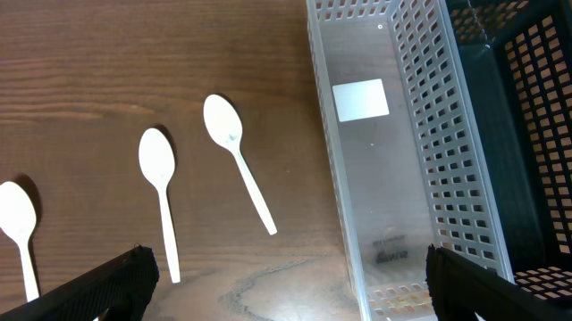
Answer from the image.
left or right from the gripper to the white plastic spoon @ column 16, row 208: Left
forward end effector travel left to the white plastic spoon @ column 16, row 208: 183 millimeters
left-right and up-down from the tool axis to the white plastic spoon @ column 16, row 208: Left 291 millimeters, then down 109 millimeters
